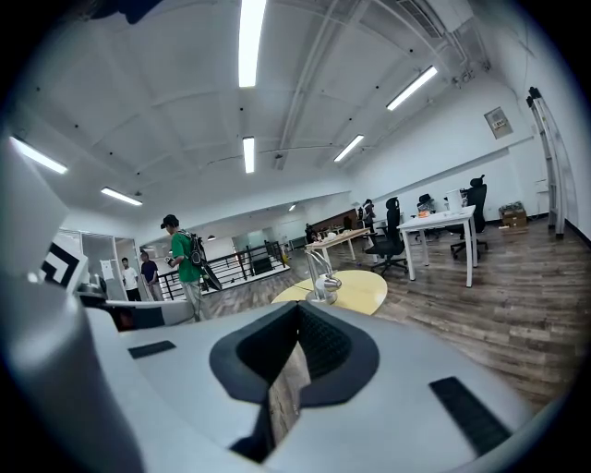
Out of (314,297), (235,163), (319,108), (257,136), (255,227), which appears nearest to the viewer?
(314,297)

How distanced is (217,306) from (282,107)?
181.65 inches

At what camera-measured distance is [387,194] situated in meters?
4.188

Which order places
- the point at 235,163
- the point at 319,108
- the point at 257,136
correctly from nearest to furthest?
the point at 319,108 → the point at 257,136 → the point at 235,163

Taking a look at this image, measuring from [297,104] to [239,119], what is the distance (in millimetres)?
1297

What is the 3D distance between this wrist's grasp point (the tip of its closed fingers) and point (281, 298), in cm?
74.1

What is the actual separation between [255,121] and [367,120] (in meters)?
2.912

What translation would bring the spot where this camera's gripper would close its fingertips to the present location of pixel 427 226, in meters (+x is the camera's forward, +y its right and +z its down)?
(1.121, 1.461, -0.119)

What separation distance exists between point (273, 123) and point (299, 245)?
472.9 cm

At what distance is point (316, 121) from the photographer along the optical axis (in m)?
2.916

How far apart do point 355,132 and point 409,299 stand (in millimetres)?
4355

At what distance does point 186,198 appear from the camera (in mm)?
3796

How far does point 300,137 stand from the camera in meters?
3.422

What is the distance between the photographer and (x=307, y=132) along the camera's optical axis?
329.4cm

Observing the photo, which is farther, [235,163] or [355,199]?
[355,199]

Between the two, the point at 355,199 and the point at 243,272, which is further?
the point at 355,199

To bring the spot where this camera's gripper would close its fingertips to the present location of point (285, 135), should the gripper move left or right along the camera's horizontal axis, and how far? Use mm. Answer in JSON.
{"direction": "left", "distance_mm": 275}

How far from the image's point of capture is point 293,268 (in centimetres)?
446.2

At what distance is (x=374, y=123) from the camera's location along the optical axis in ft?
9.993

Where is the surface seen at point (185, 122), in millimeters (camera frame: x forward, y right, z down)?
(1933, -2275, -2249)

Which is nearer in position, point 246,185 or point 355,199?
point 246,185

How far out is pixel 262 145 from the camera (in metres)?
3.473

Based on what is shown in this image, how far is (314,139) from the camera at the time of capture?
3.622 meters

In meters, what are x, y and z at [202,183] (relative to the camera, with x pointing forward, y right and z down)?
(3.954, -3.096, -1.624)

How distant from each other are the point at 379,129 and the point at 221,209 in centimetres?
553.2

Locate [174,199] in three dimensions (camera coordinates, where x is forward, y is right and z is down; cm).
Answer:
(365.6, -403.2, -110.5)

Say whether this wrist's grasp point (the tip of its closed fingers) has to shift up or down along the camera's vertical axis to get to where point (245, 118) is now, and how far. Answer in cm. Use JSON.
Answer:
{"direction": "up", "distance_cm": 255.1}
